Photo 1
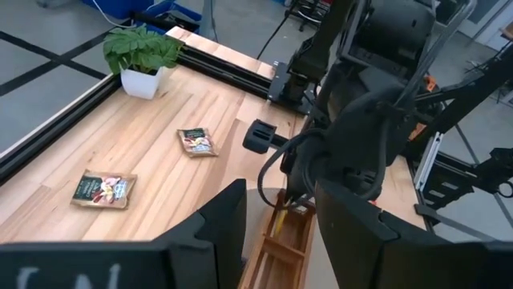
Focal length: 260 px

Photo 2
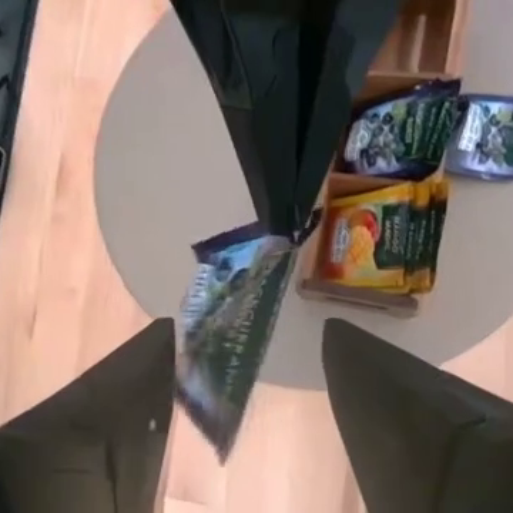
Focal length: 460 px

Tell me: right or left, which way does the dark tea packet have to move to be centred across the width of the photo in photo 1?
right
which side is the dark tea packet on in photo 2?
right
